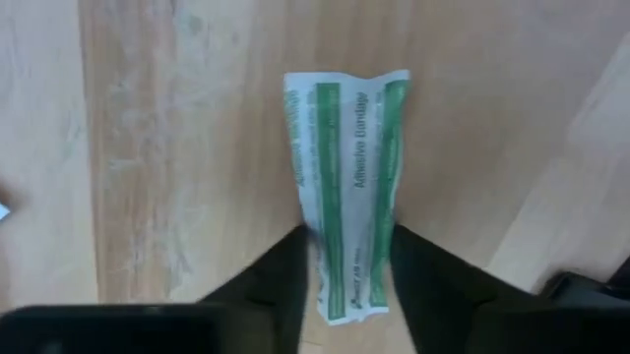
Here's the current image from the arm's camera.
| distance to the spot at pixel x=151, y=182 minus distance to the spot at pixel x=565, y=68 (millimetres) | 23 |
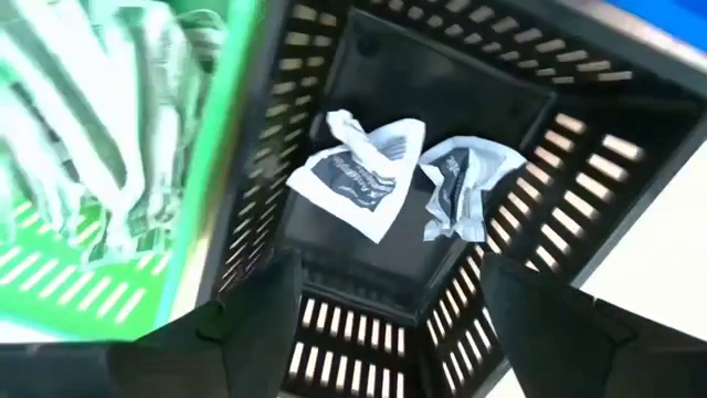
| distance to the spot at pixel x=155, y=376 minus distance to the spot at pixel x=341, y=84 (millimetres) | -91 |
